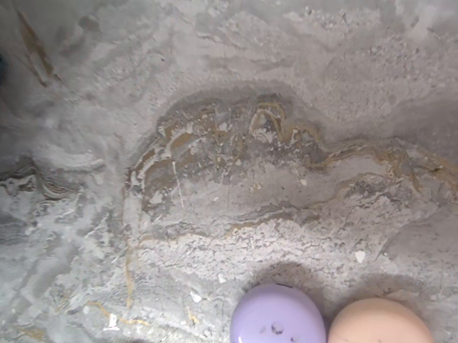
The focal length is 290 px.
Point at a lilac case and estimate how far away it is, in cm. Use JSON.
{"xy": [278, 336], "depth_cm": 14.4}
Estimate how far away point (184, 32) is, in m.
0.169
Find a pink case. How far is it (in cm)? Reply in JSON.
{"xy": [398, 341], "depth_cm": 13.3}
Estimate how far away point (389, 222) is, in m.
0.151
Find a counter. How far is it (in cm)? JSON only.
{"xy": [293, 123], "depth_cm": 15.9}
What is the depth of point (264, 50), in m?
0.160
